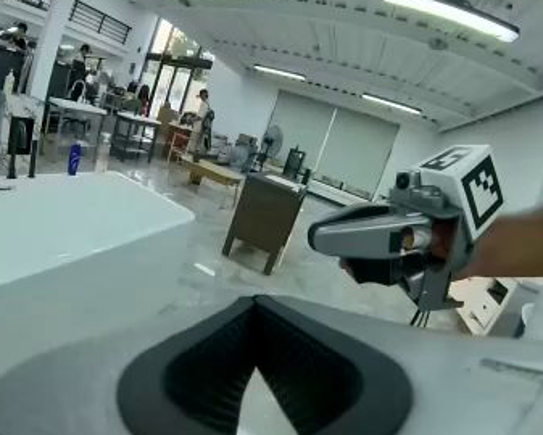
<question>Which of these two is further from the camera: point (123,157), point (323,263)?</question>
<answer>point (123,157)</answer>
<question>What's the z-distance of point (140,178) from the camera?</question>
<answer>329 cm</answer>
<question>distance camera point (242,128)</question>
<answer>514 cm</answer>
<question>In this picture, how far from the camera is point (111,234)?</question>
<answer>84 cm</answer>
<question>What's the depth to point (348,91)?</question>
<answer>455 cm</answer>
